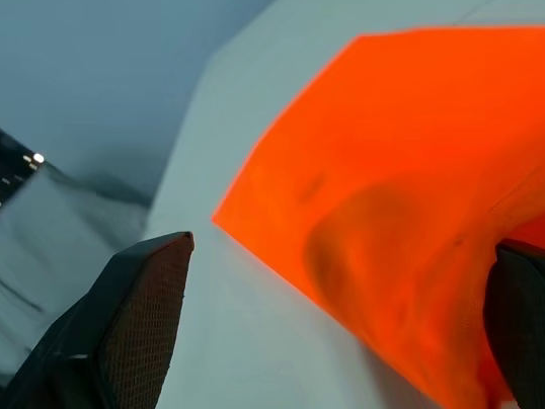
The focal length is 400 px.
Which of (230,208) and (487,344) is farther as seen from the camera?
(230,208)

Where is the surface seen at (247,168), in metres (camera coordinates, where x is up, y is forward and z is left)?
(0.021, 0.239, 0.015)

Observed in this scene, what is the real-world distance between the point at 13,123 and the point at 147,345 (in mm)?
1015

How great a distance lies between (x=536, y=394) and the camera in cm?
7.1

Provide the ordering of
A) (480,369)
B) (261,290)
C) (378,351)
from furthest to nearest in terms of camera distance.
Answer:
(261,290) > (378,351) > (480,369)

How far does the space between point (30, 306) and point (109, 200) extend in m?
0.337

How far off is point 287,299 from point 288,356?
0.027m

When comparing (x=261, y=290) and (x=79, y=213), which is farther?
(x=79, y=213)

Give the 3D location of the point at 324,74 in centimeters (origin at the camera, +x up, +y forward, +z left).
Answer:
(8.4, 25.8, -3.3)

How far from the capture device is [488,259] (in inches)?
3.30

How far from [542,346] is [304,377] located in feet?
0.286

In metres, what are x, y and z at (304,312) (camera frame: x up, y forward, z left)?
(-0.043, 0.158, -0.013)

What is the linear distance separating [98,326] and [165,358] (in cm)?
2.4

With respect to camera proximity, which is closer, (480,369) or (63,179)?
(480,369)

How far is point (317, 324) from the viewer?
14.9 centimetres

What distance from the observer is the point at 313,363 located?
14.0 cm

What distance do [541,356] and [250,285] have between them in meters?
0.141

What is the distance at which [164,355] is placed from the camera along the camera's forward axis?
8.0 centimetres

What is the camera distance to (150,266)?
7.5 cm

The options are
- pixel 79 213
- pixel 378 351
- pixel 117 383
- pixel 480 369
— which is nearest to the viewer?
pixel 117 383

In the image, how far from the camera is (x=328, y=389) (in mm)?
130

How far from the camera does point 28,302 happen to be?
92.7 centimetres

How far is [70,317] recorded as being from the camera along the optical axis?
6.4cm
